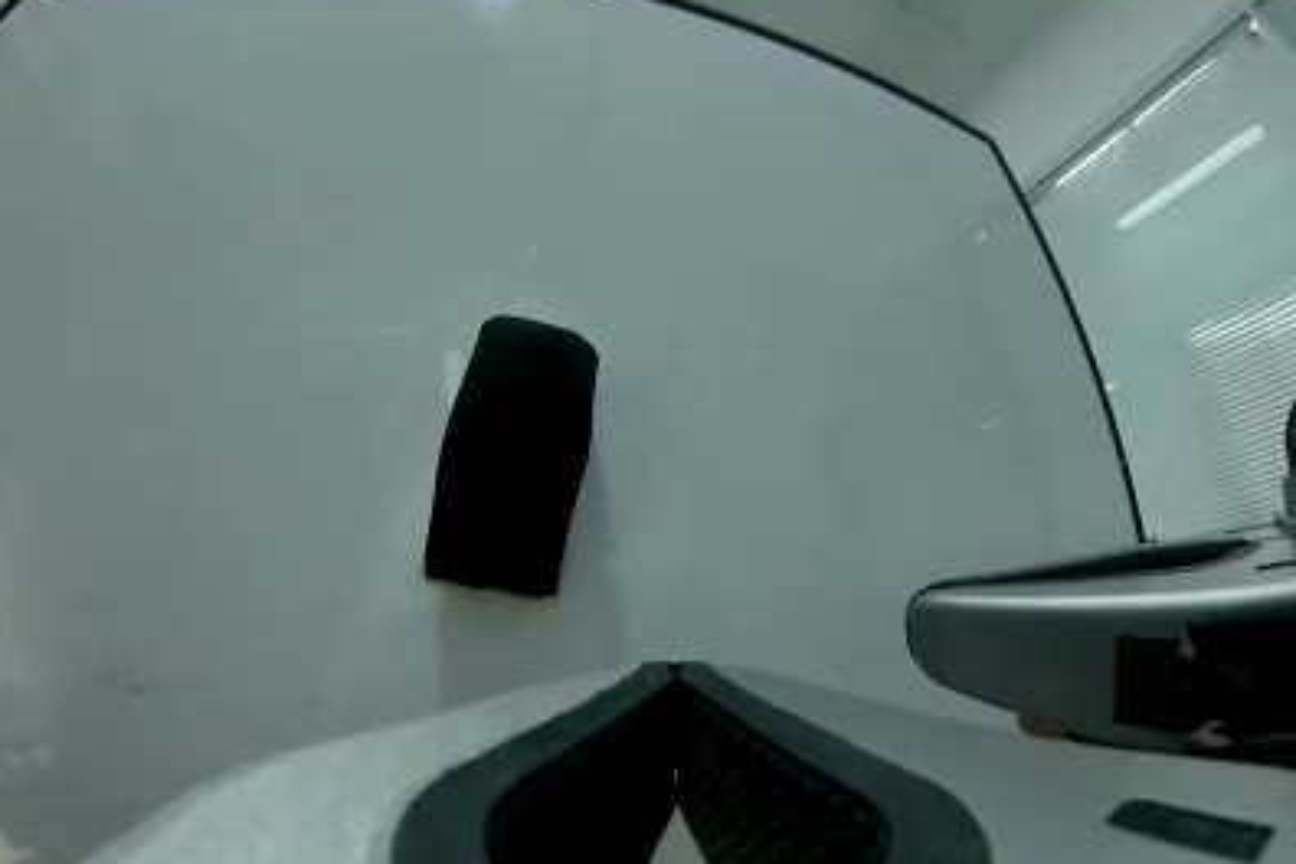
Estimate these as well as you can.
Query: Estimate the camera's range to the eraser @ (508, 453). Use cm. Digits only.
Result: 19.3
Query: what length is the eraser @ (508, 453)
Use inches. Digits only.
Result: 4.4
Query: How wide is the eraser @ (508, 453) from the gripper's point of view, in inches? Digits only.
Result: 2.3
